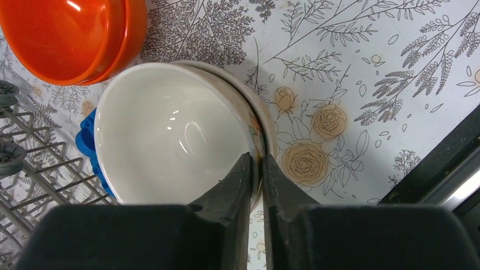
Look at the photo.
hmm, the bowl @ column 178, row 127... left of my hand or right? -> Left
